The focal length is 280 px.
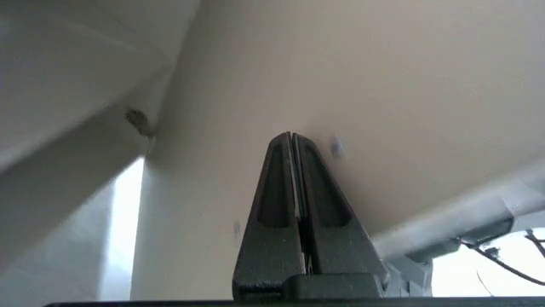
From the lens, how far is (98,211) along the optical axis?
2.187 ft

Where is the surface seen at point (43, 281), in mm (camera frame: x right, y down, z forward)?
(-464, 256, 555)

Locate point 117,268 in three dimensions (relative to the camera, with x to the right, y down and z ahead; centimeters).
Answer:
(-35.9, 26.2, 63.9)

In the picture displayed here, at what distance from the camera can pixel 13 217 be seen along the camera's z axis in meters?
0.475

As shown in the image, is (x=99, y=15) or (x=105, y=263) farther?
(x=105, y=263)

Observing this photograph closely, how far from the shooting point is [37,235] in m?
0.482

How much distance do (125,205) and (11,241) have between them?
0.251 meters

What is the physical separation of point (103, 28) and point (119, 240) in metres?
0.477

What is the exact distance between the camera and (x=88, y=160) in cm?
59.4

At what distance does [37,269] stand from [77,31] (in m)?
0.481

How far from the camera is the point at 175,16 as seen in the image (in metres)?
0.438

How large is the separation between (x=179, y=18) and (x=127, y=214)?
1.639 ft

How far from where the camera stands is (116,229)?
2.208ft

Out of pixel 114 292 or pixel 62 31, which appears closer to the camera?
pixel 62 31

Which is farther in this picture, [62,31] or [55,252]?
[55,252]

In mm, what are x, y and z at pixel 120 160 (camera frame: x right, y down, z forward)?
(-349, 11, 634)

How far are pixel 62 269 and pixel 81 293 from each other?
6.6 centimetres

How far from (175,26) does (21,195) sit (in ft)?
1.356

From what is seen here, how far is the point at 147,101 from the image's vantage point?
0.553m

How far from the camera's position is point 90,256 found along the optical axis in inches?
24.45

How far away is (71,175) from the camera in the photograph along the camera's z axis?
563mm
